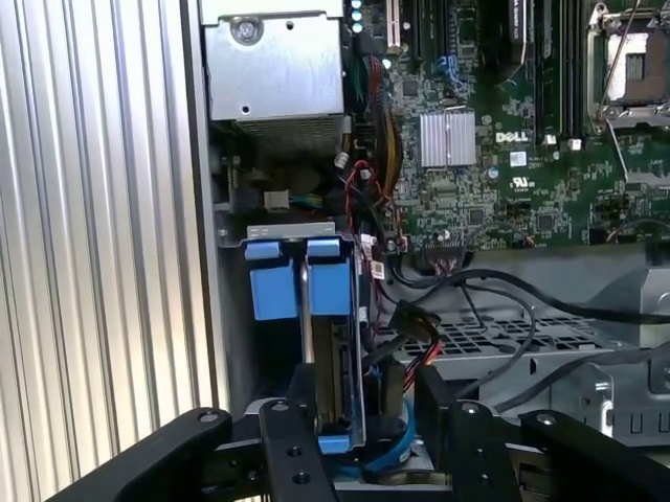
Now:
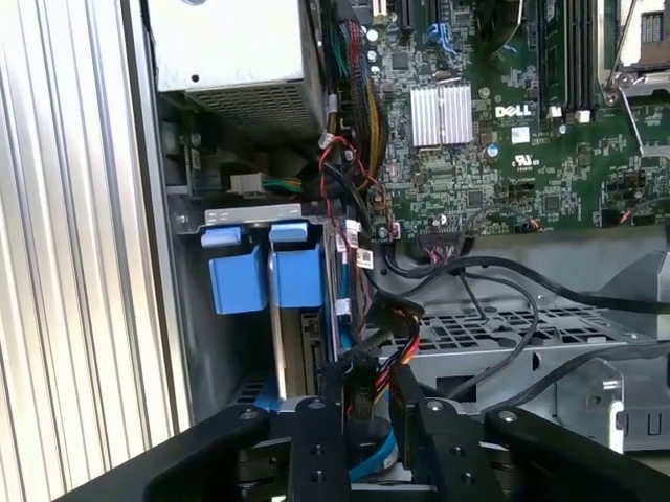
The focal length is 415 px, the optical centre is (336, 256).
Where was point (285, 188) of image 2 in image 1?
[308, 204]
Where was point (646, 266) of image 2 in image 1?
[630, 281]
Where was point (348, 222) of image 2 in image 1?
[363, 236]
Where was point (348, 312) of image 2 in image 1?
[365, 319]
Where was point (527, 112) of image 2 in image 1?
[524, 138]
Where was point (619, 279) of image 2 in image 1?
[605, 293]
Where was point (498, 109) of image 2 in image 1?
[499, 134]
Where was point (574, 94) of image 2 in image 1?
[566, 124]
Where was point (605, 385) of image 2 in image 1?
[597, 386]
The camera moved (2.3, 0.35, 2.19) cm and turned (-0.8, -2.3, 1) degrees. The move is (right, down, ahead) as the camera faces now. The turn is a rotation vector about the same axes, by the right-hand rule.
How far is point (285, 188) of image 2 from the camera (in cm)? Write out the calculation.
Same point in image 1: (308, 204)
Lens distortion: small
Corrected for the turn = (308, 204) rotated by (0.8, 2.3, -1) degrees = (324, 199)
Parallax in x = 324 − 285 = 39 px
Pixels from centre = 324 − 336 = -12 px
Depth = (focal length × move right − pixels from centre × move ahead) ÷ parallax = (415 × 2.3 − (-12) × 2.19) ÷ 39 = (954.5 − (-26.28)) ÷ 39 = 980.78 ÷ 39 = 25.1 cm
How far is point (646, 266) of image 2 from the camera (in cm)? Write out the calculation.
Same point in image 1: (630, 281)
Lens distortion: small
Corrected for the turn = (630, 281) rotated by (0.8, 2.3, -1) degrees = (656, 270)
Parallax in x = 656 − 646 = 10 px
Pixels from centre = 656 − 336 = 320 px
Depth = (focal length × move right − pixels from centre × move ahead) ÷ parallax = (415 × 2.3 − 320 × 2.19) ÷ 10 = (954.5 − 700.8) ÷ 10 = 253.7 ÷ 10 = 25.4 cm
